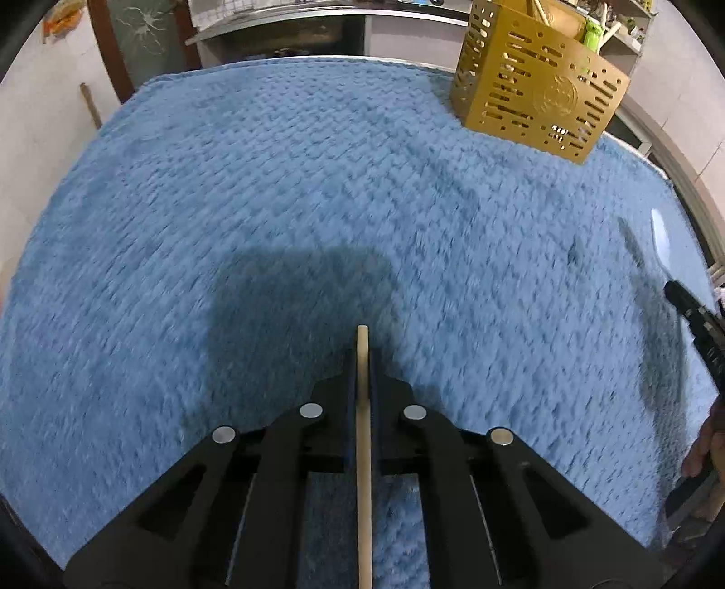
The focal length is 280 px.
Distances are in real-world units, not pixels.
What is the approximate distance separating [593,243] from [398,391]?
0.21m

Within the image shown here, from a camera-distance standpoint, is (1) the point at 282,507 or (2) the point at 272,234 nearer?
(1) the point at 282,507

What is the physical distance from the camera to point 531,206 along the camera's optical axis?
176 millimetres

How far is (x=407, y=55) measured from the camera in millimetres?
772

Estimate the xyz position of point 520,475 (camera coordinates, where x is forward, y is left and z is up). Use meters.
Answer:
(0.045, -0.036, -0.043)

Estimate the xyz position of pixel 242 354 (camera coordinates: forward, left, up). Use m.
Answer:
(0.126, 0.059, -0.032)

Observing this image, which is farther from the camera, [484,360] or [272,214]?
[272,214]

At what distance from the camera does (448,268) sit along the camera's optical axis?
0.15 meters

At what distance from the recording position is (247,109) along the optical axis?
0.22 m

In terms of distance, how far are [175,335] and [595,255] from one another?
0.29 m

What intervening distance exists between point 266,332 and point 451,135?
21.1cm

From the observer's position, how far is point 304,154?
186mm

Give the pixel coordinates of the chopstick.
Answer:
(364, 453)

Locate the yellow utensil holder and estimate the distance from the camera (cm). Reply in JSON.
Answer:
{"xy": [554, 96], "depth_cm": 15.6}

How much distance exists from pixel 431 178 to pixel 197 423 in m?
0.20

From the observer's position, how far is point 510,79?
0.514 ft

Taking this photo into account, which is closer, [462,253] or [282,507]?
[282,507]

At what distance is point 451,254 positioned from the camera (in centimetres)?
15.4

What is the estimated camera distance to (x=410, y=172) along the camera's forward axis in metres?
0.18
